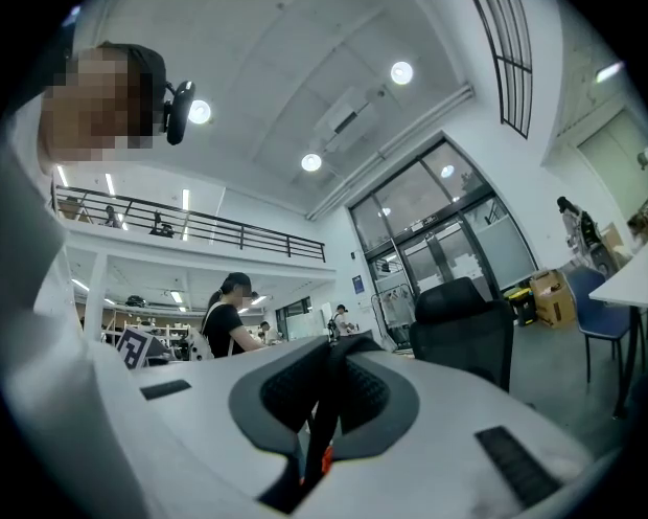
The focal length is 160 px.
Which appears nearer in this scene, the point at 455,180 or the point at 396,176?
the point at 455,180

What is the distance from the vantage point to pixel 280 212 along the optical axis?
502.3 cm

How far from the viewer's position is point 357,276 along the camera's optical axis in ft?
14.008

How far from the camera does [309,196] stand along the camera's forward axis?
19.858ft

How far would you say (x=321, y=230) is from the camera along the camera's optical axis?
5750 millimetres

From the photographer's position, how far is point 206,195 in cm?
453.4

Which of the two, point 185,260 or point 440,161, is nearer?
point 185,260

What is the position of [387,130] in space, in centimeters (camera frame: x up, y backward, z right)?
(392.9, -380.0, 190.5)

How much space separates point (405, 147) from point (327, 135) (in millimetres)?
2111

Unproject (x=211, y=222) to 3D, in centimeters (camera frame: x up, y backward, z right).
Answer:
(95.5, -352.8, -289.5)

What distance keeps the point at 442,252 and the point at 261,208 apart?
5.028 meters

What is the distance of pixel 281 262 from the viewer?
3.845m

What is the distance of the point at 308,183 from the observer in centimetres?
559.7

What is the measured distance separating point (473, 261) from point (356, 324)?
3161 mm

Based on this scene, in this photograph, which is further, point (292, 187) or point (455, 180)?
point (292, 187)

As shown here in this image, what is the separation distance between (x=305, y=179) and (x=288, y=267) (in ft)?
11.361

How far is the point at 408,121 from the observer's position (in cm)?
331.1

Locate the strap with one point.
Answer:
(322, 413)
